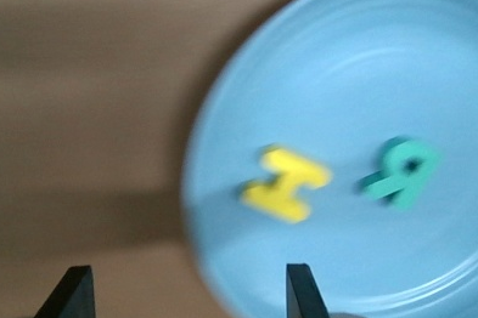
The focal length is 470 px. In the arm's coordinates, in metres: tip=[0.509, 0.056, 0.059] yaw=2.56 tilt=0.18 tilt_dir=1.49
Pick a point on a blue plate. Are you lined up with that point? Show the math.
Blue plate: at (449, 52)
Going straight down, the gripper lands at: (185, 221)
Error right in the picture ≈ 0.123 m
Error up in the picture ≈ 0.068 m
Picture right, in the arm's axes = (cos(yaw), sin(yaw)) = (cos(2.56), sin(2.56)) = (-0.836, 0.549)
Picture up, in the arm's axes = (-sin(yaw), cos(yaw)) = (-0.549, -0.836)
Move = error right * picture right + error up * picture up = 0.123 * (-0.836, 0.549) + 0.068 * (-0.549, -0.836) = (-0.140, 0.011) m
Target = tip + move = (0.509, 0.056) + (-0.140, 0.011) = (0.369, 0.067) m
Length of the move = sqrt((-0.140)^2 + 0.011^2) = 0.140 m
Lined up (within 0.02 m)? 0.140 >= 0.02, so no
